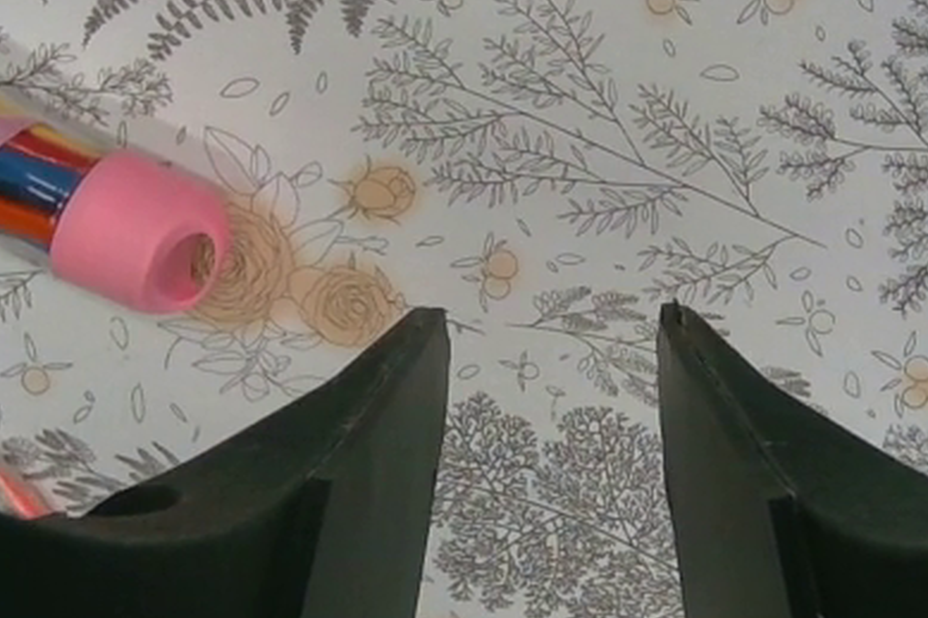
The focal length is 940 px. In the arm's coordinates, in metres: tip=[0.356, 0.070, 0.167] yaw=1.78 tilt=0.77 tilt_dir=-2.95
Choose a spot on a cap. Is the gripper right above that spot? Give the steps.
Cap: pixel (141, 232)
Where the gripper would land: (553, 215)
Error right in the picture ≈ -0.116 m
Error up in the picture ≈ 0.000 m
Picture right, in the arm's axes = (cos(yaw), sin(yaw)) = (cos(1.78), sin(1.78)) = (-0.208, 0.978)
Picture up, in the arm's axes = (-sin(yaw), cos(yaw)) = (-0.978, -0.208)
Move = error right * picture right + error up * picture up = -0.116 * (-0.208, 0.978) + 0.000 * (-0.978, -0.208) = (0.024, -0.113) m
Target = tip + move = (0.356, 0.070) + (0.024, -0.113) = (0.380, -0.043) m
Distance to move = sqrt(0.024^2 + (-0.113)^2) = 0.116 m
Lined up (within 0.02 m)? 0.116 >= 0.02, so no
